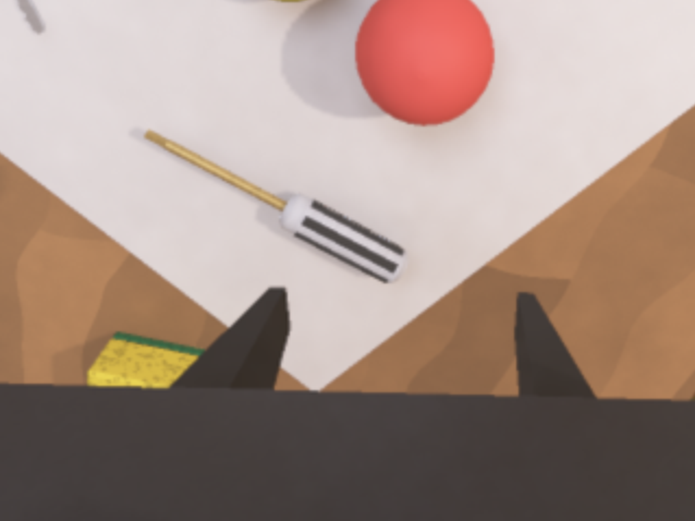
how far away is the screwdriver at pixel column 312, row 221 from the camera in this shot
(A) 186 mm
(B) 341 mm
B
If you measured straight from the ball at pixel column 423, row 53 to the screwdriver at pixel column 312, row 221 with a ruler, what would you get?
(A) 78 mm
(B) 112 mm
B
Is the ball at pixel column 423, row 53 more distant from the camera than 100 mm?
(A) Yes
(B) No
A
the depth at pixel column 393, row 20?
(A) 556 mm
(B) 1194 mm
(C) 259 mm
C
